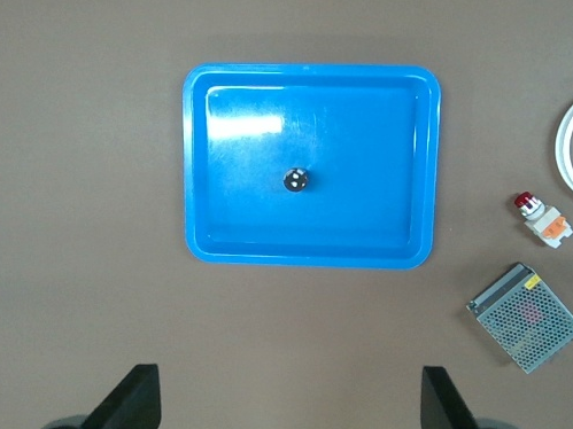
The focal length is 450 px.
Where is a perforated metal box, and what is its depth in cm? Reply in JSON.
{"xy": [519, 312], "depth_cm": 59.5}
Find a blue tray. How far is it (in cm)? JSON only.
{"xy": [356, 126], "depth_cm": 60.3}
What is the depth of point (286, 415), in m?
0.67
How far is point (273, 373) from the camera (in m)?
0.66
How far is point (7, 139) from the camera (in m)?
0.62
